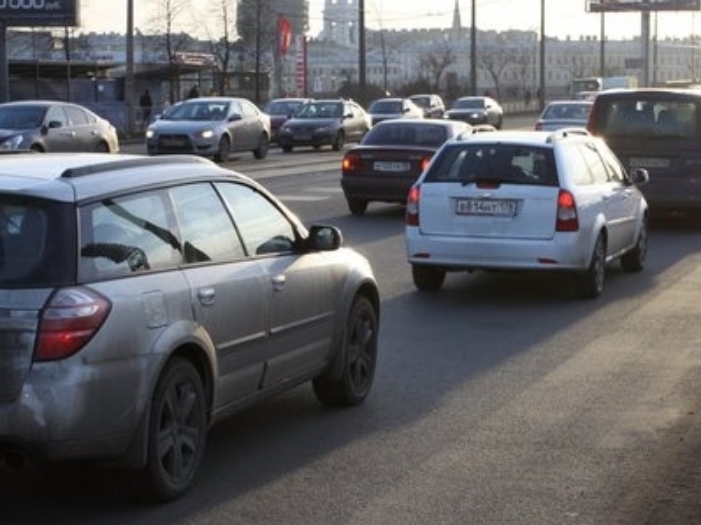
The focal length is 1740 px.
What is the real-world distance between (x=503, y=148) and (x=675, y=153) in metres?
7.43

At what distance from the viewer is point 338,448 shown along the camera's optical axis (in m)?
8.59

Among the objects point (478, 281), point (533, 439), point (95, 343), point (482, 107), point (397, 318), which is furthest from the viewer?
point (482, 107)

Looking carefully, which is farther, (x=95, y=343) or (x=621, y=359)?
(x=621, y=359)

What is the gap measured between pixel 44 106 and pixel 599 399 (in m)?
25.2

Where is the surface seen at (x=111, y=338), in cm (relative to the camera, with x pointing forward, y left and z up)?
(702, 95, -30)

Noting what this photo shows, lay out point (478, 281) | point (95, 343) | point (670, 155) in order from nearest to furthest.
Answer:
point (95, 343)
point (478, 281)
point (670, 155)

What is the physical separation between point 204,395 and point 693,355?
4.78 meters

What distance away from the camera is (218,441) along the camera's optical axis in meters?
8.77

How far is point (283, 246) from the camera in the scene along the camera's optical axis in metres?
8.81

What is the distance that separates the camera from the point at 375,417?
942 centimetres

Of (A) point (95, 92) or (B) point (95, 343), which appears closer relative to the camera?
(B) point (95, 343)

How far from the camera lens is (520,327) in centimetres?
1300

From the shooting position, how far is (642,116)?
22.1 meters

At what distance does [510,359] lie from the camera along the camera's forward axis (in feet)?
37.6

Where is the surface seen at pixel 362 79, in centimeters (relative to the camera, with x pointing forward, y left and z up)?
(6855, -48, 718)

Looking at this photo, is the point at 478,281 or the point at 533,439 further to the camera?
the point at 478,281

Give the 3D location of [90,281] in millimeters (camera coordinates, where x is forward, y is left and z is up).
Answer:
(7102, 1049, -78)

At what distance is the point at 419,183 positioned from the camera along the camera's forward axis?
49.4 feet

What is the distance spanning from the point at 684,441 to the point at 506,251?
5.98 metres

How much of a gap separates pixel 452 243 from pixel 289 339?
6230 millimetres

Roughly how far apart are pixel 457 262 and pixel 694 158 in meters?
7.92

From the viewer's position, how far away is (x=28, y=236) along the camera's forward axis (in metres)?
7.15
